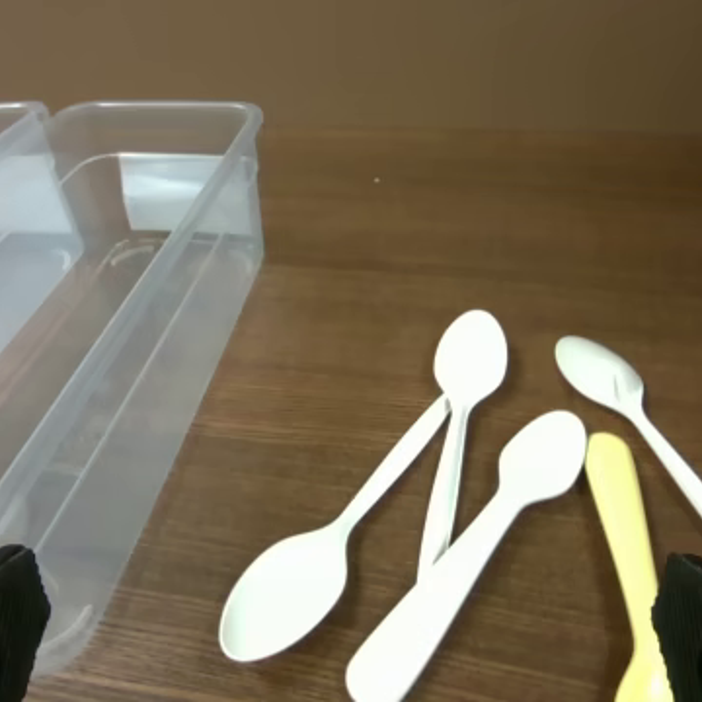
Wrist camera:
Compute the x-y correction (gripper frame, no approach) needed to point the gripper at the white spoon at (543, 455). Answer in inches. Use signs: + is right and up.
3.4, -3.5
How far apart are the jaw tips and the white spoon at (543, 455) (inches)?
8.2
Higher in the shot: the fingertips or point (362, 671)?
the fingertips
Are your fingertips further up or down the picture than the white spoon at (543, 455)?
down
